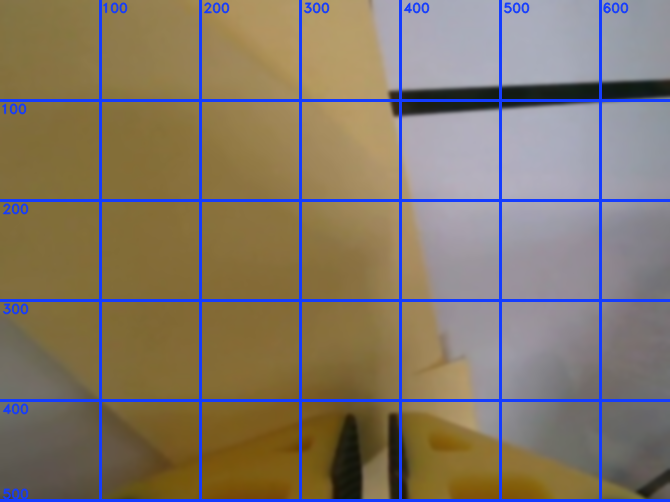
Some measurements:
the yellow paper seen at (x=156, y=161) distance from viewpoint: 7.3 cm
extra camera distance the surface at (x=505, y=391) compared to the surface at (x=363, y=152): 2.6 cm
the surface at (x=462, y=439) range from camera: 8.0 cm
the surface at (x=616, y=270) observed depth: 13.0 cm
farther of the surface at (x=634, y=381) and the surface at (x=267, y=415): the surface at (x=634, y=381)
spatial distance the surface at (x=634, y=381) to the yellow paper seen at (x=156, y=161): 12.3 cm
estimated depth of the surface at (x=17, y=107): 6.5 cm
